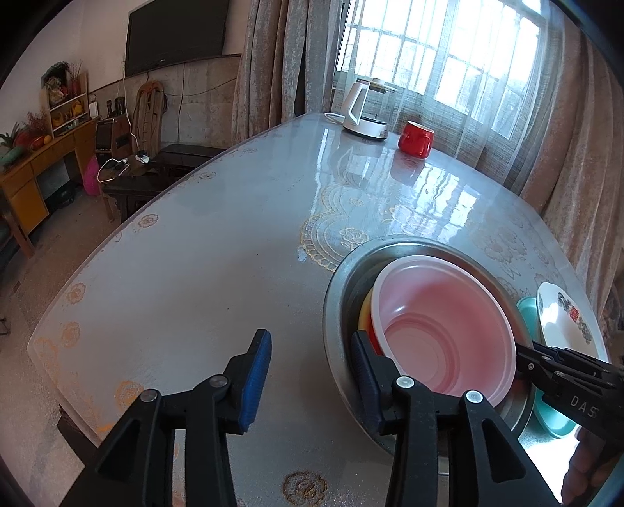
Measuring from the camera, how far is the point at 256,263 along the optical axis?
0.210 m

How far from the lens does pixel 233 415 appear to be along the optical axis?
65 mm

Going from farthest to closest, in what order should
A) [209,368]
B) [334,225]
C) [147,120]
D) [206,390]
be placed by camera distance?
[147,120] → [334,225] → [209,368] → [206,390]

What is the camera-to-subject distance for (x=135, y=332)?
145 millimetres

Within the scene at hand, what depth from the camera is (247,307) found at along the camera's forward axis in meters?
0.179

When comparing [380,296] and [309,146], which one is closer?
[380,296]

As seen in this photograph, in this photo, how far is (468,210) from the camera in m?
0.385

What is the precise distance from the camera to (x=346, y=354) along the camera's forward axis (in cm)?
10.8

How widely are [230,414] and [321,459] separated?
89 millimetres

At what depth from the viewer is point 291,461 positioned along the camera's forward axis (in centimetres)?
11.0

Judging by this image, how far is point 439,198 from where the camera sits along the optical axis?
386mm

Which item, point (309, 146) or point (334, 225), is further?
point (309, 146)

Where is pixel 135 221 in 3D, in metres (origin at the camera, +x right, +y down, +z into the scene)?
(-0.208, -0.061, 0.225)

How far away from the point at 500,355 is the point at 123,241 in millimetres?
359

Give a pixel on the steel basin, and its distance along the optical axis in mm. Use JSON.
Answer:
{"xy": [339, 289], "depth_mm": 135}

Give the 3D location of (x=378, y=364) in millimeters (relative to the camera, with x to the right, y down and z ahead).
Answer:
(26, 35, 85)

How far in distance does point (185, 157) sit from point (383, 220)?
1.316 meters

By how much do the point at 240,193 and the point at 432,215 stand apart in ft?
0.927
